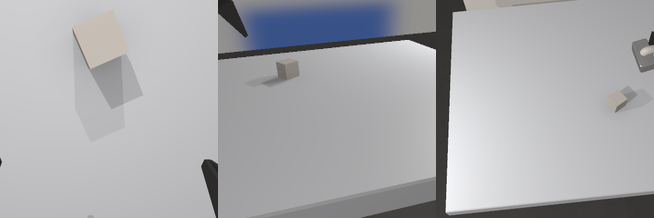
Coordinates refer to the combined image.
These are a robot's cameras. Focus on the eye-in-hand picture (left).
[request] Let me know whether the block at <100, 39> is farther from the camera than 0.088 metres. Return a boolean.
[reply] True
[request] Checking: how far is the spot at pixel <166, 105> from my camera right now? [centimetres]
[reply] 20.0 centimetres
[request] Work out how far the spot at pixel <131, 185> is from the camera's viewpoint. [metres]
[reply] 0.212 metres
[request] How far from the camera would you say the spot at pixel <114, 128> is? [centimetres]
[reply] 19.8 centimetres
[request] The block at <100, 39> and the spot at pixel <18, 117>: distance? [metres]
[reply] 0.096 metres
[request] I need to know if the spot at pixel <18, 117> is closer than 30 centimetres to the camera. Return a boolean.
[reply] True
